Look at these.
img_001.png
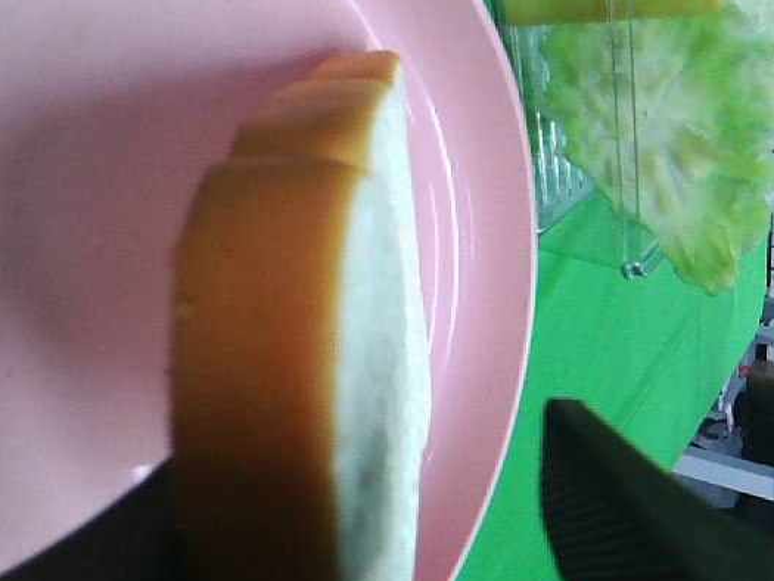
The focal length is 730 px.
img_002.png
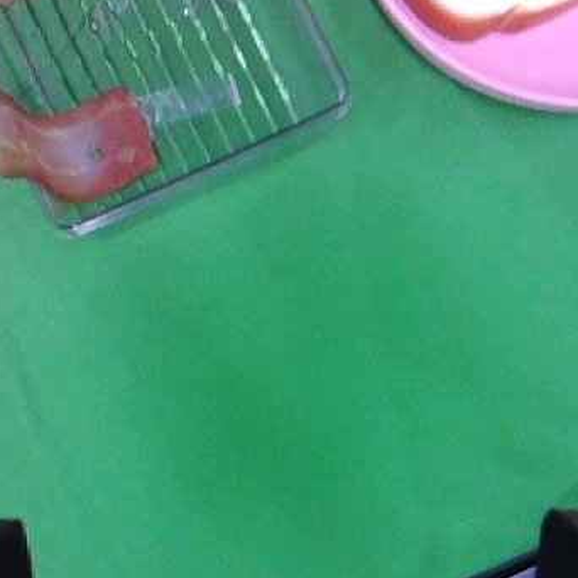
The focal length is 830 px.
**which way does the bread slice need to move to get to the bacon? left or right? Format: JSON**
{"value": "left"}

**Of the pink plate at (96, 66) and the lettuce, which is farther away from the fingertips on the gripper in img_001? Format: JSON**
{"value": "lettuce"}

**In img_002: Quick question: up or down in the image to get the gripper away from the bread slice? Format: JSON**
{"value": "down"}

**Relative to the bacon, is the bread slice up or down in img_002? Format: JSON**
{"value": "up"}

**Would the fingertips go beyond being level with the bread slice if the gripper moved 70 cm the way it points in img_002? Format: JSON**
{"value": true}

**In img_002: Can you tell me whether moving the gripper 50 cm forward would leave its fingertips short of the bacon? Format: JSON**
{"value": false}

